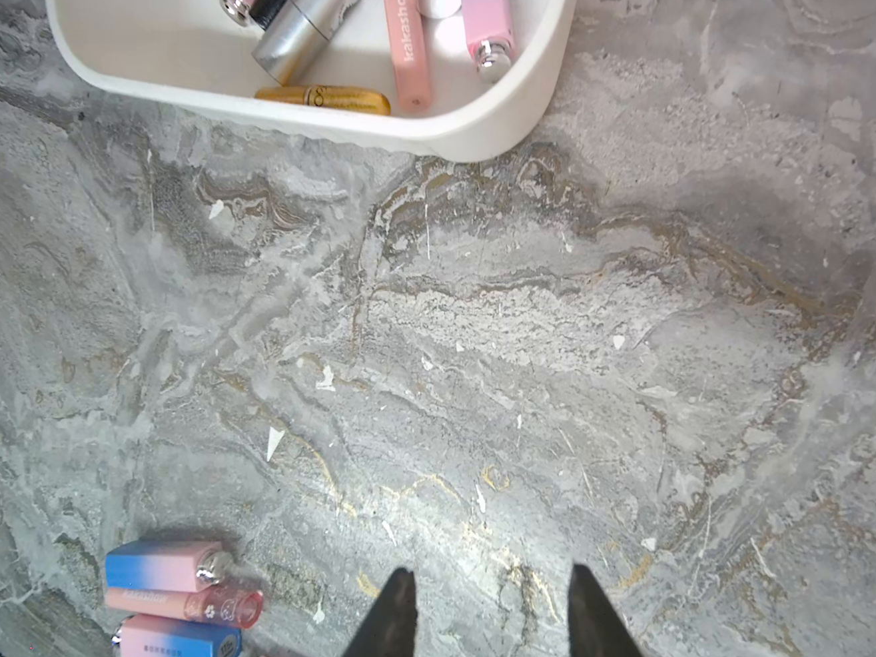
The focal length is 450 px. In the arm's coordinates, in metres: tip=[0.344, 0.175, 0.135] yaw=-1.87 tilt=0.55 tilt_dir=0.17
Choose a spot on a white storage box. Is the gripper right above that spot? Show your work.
White storage box: pixel (149, 39)
Spot straight below the gripper: (566, 458)
Gap right in the picture ~ -0.214 m
Gap up in the picture ~ 0.201 m
Picture right, in the arm's axes = (cos(yaw), sin(yaw)) = (cos(-1.87), sin(-1.87)) = (-0.295, -0.956)
Picture up, in the arm's axes = (-sin(yaw), cos(yaw)) = (0.956, -0.295)
Move = gap right * picture right + gap up * picture up = -0.214 * (-0.295, -0.956) + 0.201 * (0.956, -0.295) = (0.255, 0.145) m
New position = tip + move = (0.344, 0.175) + (0.255, 0.145) = (0.599, 0.320) m
Length of the move = sqrt(0.255**2 + 0.145**2) = 0.293 m
Lined up (within 0.02 m)? 0.293 >= 0.02, so no
